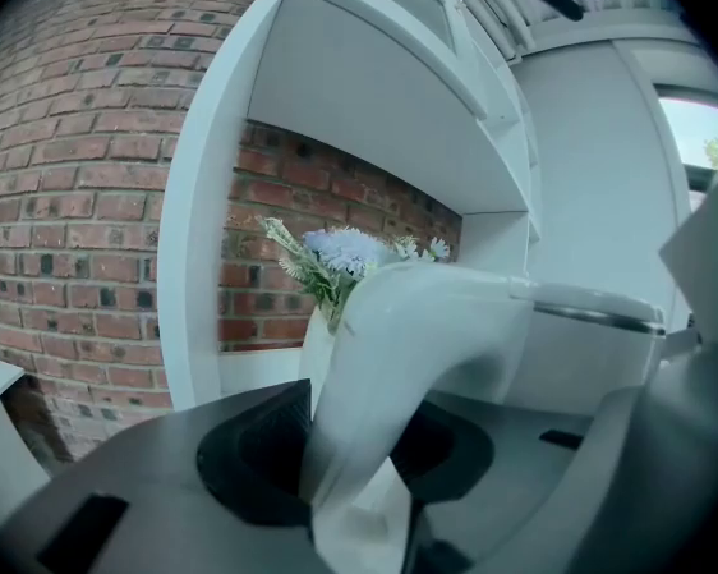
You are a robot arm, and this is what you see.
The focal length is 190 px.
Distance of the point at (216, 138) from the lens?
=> 3.5 inches
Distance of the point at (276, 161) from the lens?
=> 13.5 inches
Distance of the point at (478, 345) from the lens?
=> 2.5 inches
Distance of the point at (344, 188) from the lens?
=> 17.7 inches
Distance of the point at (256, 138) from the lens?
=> 12.0 inches
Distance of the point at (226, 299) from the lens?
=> 13.5 inches
